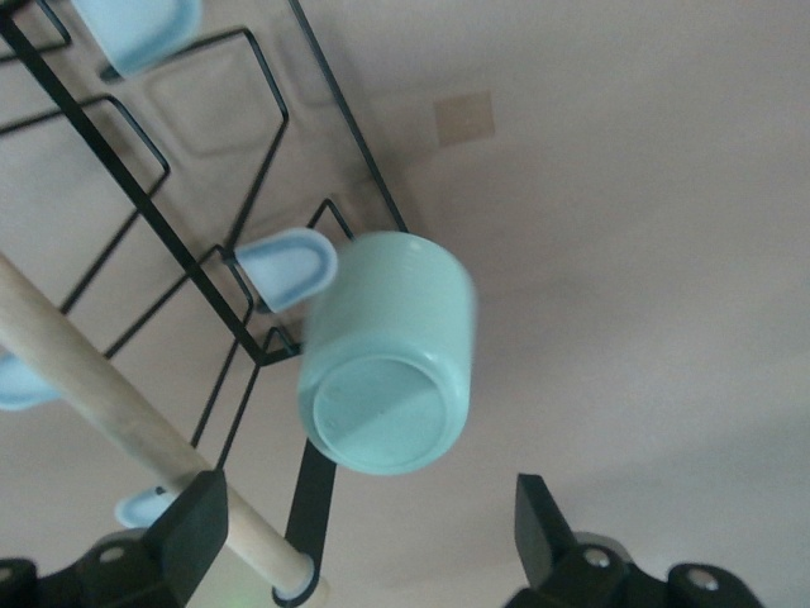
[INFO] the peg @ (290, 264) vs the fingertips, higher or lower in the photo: Higher
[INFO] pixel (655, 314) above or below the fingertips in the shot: Above
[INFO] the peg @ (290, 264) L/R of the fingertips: Left
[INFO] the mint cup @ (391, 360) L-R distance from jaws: Right 0.5 cm
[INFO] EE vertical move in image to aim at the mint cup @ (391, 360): Up
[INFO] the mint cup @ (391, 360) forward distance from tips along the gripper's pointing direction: 1.3 cm
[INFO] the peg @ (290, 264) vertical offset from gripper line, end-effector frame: Up 7.4 cm
